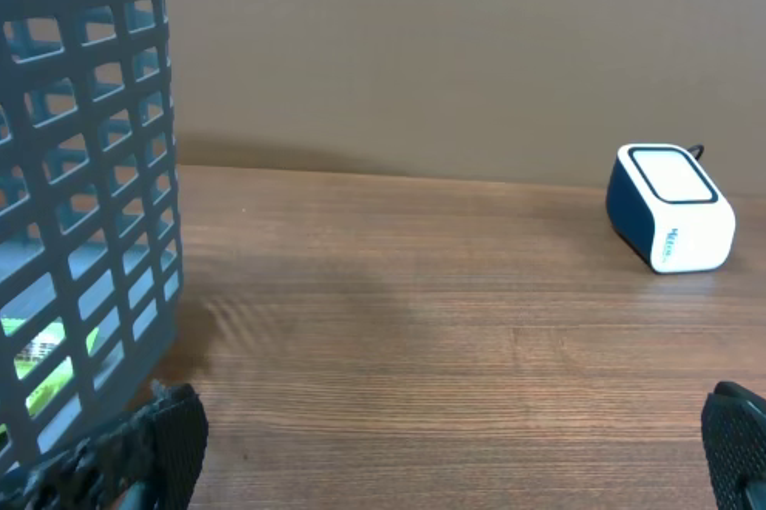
What is the two-direction offset between the gripper axis and the basket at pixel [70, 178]? It needs 160 mm to the left and 2 mm up.
left or right to line up w/ the white barcode scanner? Going by the photo, right.
From the fingertips, how far forward (along the gripper axis) is the basket? Looks like 124 mm.
What's the along-axis gap between the gripper tips and the white barcode scanner? The white barcode scanner is 351 mm ahead.
